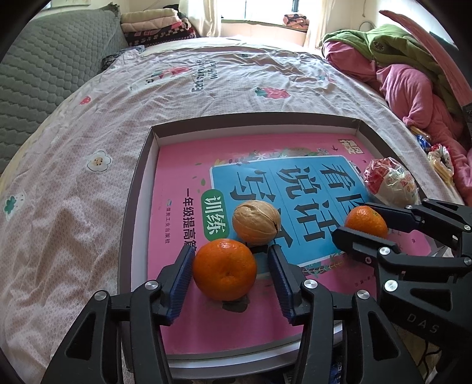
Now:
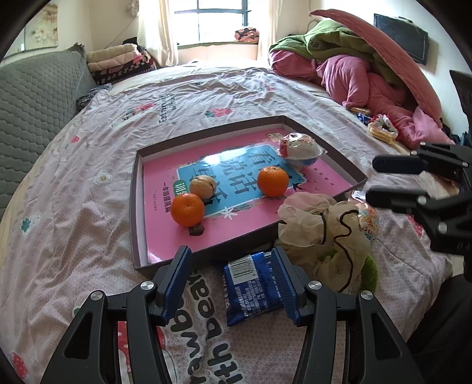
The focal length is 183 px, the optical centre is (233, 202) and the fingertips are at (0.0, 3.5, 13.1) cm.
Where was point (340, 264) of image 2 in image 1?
out of view
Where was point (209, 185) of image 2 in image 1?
[272, 226]
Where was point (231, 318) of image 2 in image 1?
out of view
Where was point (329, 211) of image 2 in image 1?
out of view
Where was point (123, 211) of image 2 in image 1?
[116, 227]
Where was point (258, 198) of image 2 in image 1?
[336, 254]
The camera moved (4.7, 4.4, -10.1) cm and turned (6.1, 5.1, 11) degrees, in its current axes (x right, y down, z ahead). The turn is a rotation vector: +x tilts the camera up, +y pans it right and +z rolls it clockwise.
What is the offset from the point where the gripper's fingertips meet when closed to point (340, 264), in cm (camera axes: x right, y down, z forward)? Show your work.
Match in image 1: out of view, so can't triangulate
Estimated depth: about 11.8 cm
Right of the camera: about 8.4 cm
Down from the camera: about 4.8 cm
Offset = (right, down, depth) - fingertips = (8.4, 4.8, 11.8) - (0.0, 3.5, 13.1) = (8.4, 1.3, -1.3) cm
Between the fingers? no
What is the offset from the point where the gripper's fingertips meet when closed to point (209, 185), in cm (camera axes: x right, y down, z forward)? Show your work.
Match in image 1: (272, 226)
Lens distortion: small
With the camera's turn undone = (272, 226) rotated by (-6.1, -5.1, -11) degrees = (262, 239)
Parallax in y = 239 - 185 = 54 px
Pixels from centre = 239 - 202 = 37 px
Depth = (focal length * move down - pixels from centre * move ahead) / parallax = (183 * 4.4 - 37 * (-10.1)) / 54 = (805.2 - (-373.7)) / 54 = 1178.9 / 54 = 21.8 cm
Right of the camera = (x - centre x) * depth / focal length = (209 - 233) * 21.8 / 183 = -2.9 cm
Down from the camera = (y - centre y) * depth / focal length = (185 - 202) * 21.8 / 183 = -2.0 cm
Offset = (right, down, depth) - fingertips = (-2.9, -2.0, 21.8) - (0.0, 3.5, 13.1) = (-2.9, -5.5, 8.7) cm
Between the fingers? no
